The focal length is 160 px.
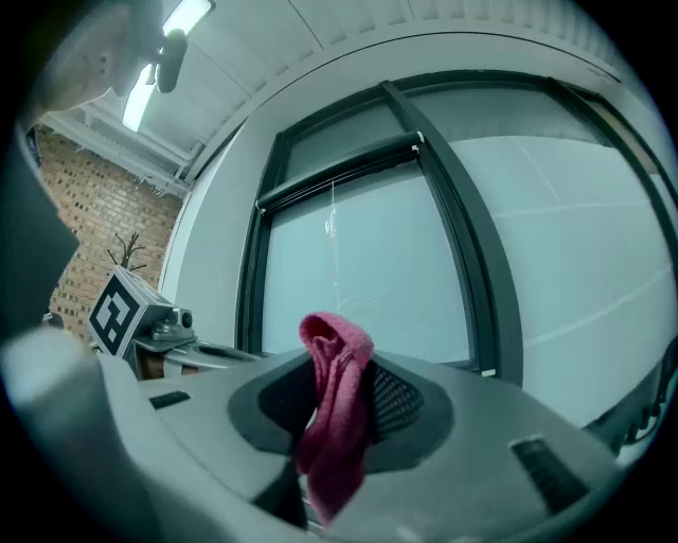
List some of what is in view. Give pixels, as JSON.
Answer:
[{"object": "pink cloth", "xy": [337, 408]}]

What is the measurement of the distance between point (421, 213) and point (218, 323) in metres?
0.912

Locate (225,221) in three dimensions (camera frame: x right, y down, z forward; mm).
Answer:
(-568, -237, 668)

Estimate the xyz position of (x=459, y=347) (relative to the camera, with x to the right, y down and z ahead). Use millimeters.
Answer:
(323, 213, 352)

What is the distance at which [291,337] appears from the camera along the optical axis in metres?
0.595

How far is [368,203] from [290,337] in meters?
0.617

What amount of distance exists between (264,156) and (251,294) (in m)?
0.960

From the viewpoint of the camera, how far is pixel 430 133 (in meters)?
0.441

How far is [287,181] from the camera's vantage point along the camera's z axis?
69.9 cm

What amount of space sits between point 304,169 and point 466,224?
951 mm

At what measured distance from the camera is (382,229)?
542mm

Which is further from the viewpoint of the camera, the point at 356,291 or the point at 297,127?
the point at 297,127

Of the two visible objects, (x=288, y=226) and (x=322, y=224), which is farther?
(x=288, y=226)

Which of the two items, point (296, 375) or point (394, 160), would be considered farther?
point (394, 160)

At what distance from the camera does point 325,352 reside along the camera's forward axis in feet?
0.284

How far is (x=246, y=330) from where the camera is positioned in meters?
0.613

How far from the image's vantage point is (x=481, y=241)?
31.4 centimetres

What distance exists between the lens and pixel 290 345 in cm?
58.7
